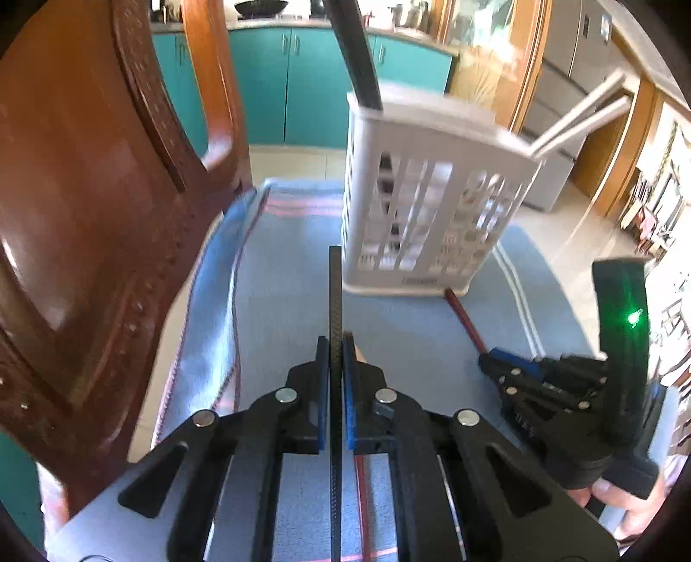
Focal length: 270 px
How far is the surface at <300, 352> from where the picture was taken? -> 191 mm
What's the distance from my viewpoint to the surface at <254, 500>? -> 38 mm
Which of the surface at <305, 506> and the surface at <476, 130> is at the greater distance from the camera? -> The surface at <476, 130>
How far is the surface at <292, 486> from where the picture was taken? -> 125 mm
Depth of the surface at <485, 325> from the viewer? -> 225 mm
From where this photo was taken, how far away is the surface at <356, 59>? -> 114 mm
